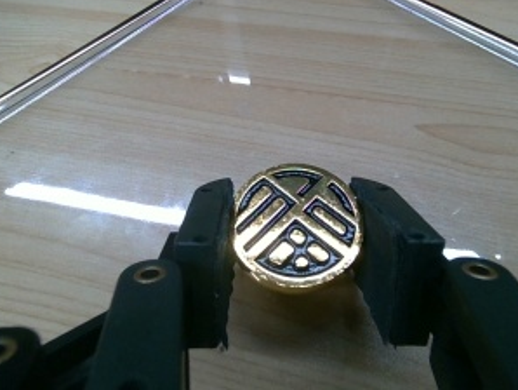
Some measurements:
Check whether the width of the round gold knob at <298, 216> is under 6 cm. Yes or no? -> Yes.
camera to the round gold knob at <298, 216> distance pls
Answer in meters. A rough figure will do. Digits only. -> 0.09
